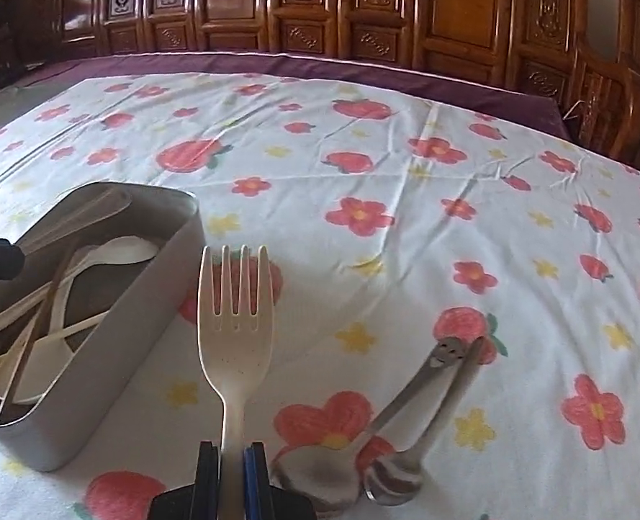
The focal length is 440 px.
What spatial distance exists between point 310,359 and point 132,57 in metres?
1.477

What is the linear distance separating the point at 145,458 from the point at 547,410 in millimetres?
244

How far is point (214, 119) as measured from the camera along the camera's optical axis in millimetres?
551

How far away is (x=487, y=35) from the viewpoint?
1.066 m

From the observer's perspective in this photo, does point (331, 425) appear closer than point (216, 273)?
No

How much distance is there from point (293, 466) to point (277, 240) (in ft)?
0.632

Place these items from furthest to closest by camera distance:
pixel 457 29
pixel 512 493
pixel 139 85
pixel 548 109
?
pixel 457 29 > pixel 548 109 > pixel 139 85 > pixel 512 493

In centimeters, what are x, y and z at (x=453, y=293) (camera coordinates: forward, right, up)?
(31.7, 9.9, -2.1)

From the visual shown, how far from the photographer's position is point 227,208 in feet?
1.270

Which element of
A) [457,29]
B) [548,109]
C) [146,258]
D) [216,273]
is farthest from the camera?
[457,29]

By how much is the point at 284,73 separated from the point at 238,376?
42.70 inches

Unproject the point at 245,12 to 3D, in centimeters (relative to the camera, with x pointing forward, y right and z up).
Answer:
(126.0, -19.1, 80.7)

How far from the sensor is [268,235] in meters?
0.358

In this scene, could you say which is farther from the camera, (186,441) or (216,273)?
(186,441)

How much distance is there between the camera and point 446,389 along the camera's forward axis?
25.3 centimetres

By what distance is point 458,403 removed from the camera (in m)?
0.245

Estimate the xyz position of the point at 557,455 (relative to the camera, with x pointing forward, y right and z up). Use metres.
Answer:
(0.220, 0.148, -0.105)

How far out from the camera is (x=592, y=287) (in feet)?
1.107

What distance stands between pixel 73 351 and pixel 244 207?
19.6cm

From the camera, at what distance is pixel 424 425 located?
0.767ft

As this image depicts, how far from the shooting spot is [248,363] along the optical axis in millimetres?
139

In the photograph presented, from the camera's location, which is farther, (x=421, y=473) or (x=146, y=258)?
(x=146, y=258)

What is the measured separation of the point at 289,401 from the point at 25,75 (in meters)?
1.833
